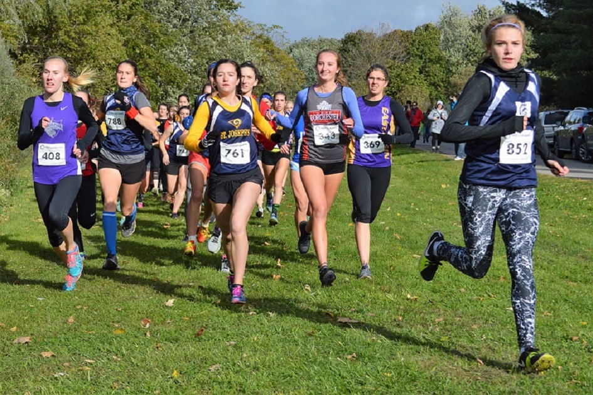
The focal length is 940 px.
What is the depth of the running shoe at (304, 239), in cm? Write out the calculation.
Opposite edges: (305, 220), (303, 254)
Actual span parallel to the image plane ~ 25.3 cm
Apparent span = sqrt((305 - 303)**2 + (254 - 220)**2) = 34 px
Distance = focal length * actual span / apparent span = 940 * 25.3 / 34 = 699.5 cm
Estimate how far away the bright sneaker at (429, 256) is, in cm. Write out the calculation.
Opposite edges: (442, 233), (423, 278)
Actual span parallel to the image plane ~ 24.8 cm
Apparent span = sqrt((442 - 423)**2 + (278 - 233)**2) = 49 px
Distance = focal length * actual span / apparent span = 940 * 24.8 / 49 = 475.8 cm
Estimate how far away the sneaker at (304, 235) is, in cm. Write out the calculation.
Opposite edges: (305, 220), (303, 254)
Actual span parallel to the image plane ~ 25.3 cm
Apparent span = sqrt((305 - 303)**2 + (254 - 220)**2) = 34 px
Distance = focal length * actual span / apparent span = 940 * 25.3 / 34 = 699.5 cm
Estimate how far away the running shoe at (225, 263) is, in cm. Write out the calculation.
Opposite edges: (224, 254), (224, 273)
Actual span parallel to the image plane ~ 15.1 cm
Apparent span = 273 - 254 = 19 px
Distance = focal length * actual span / apparent span = 940 * 15.1 / 19 = 747.1 cm
